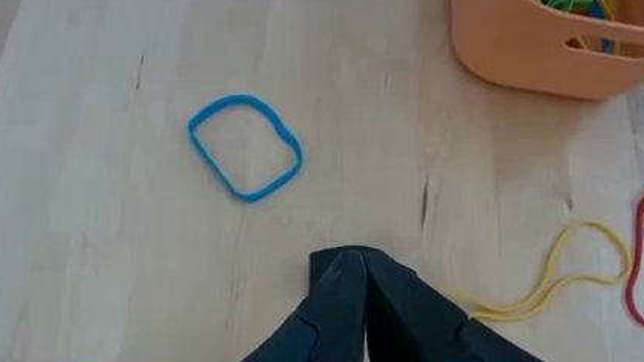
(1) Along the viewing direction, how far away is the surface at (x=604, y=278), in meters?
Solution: Looks like 0.274 meters.
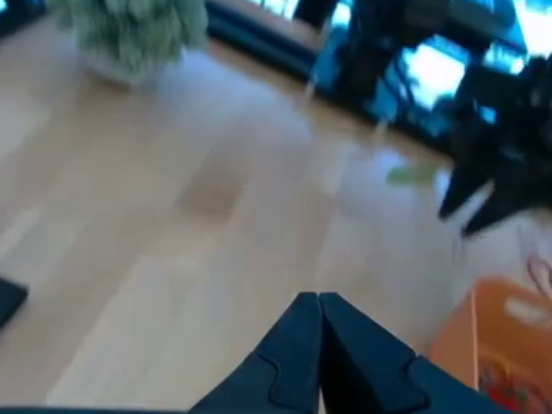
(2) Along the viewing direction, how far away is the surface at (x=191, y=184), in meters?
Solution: Looks like 0.441 meters.
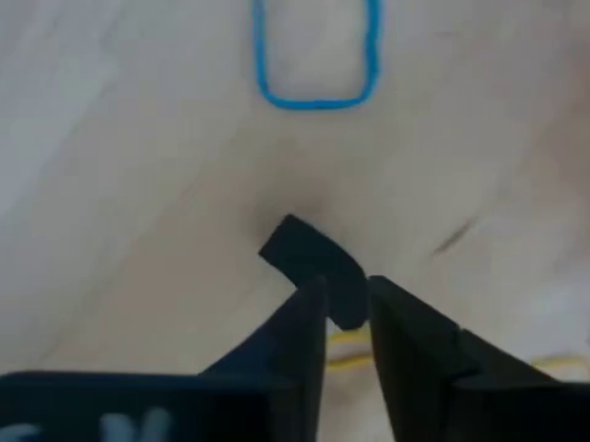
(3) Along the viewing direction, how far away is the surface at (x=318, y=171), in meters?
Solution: Looks like 0.160 meters.
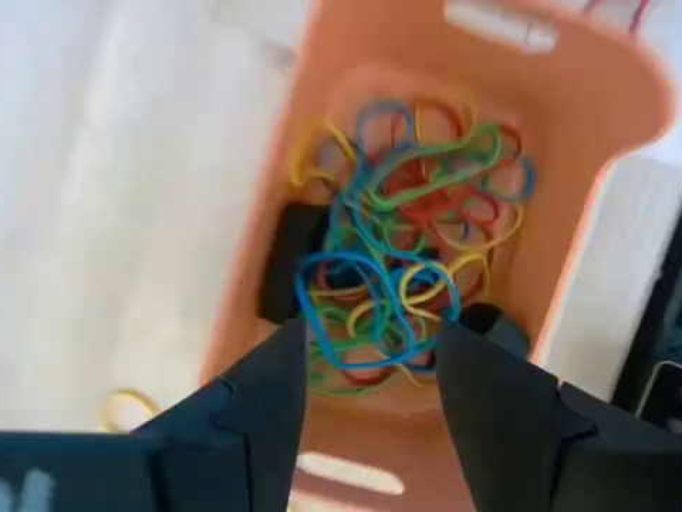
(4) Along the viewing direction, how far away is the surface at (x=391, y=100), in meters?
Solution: Looks like 0.238 meters.
